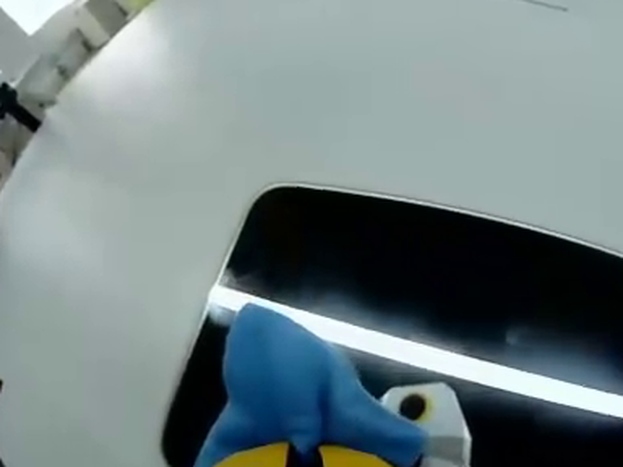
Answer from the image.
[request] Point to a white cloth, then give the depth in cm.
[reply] I don't see a white cloth.
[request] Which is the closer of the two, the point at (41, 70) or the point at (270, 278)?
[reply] Pretty sure it's the point at (270, 278).
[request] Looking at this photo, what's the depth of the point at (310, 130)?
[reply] The depth is 21 cm.
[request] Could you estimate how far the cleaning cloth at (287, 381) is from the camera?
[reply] Depth: 11 cm.
